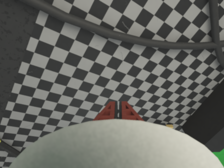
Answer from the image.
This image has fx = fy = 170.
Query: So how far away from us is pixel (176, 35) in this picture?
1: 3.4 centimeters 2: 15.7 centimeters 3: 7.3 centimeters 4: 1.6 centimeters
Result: 2
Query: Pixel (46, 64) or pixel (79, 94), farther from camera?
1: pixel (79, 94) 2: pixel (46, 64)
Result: 1
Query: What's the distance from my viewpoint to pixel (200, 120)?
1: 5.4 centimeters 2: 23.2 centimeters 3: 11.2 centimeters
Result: 2
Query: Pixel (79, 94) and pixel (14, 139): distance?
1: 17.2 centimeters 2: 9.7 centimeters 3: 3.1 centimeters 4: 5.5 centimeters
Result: 2
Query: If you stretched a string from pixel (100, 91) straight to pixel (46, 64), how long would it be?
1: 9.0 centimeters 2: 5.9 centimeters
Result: 2
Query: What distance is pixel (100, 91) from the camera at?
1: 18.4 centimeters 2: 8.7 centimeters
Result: 1
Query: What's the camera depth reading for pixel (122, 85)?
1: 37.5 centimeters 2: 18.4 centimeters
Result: 2
